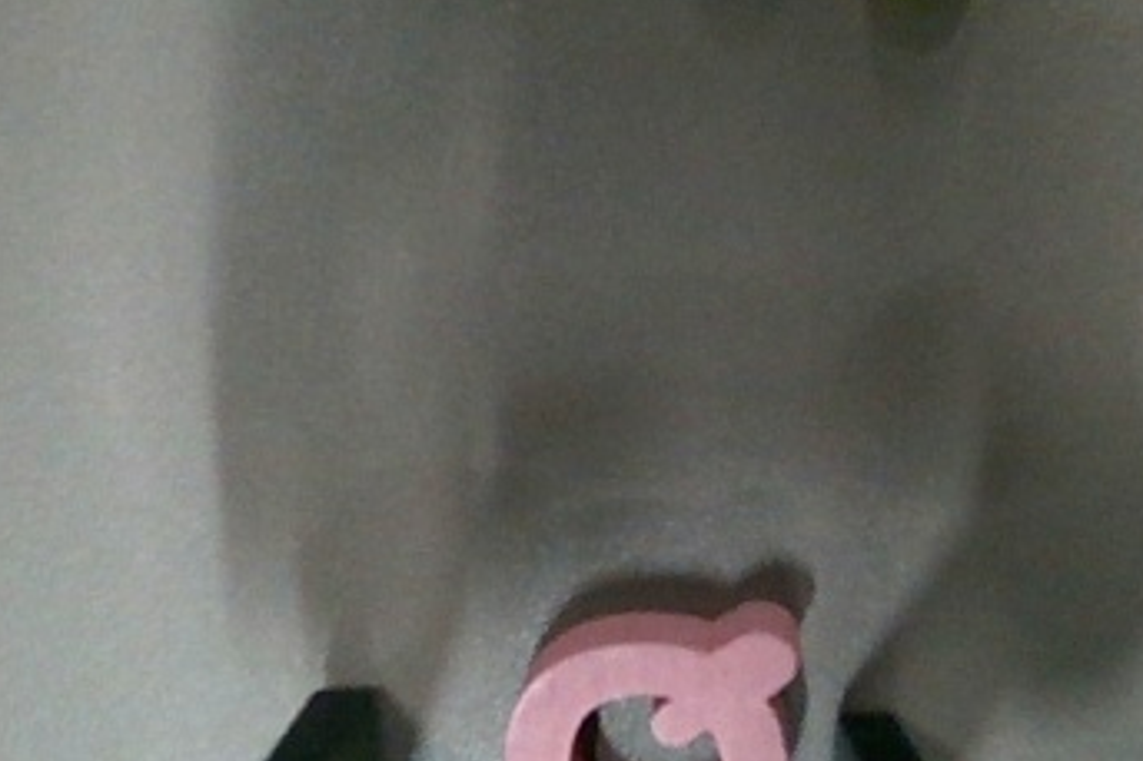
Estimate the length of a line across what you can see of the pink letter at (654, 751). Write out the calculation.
Physical size ≈ 3.2 cm
Edges: (506, 751), (785, 751)
Apparent size = 785 − 506 = 279 px
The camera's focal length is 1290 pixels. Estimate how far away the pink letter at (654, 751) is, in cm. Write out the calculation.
Depth = focal length × physical size ÷ apparent size = 1290 × 3.2 ÷ 279 = 14.8 cm
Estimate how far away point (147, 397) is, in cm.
14.9
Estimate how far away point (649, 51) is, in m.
0.14
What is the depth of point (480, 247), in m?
0.14
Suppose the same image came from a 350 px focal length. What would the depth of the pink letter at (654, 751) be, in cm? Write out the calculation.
Depth = focal length × physical size ÷ apparent size = 350 × 3.2 ÷ 279 = 4.0 cm
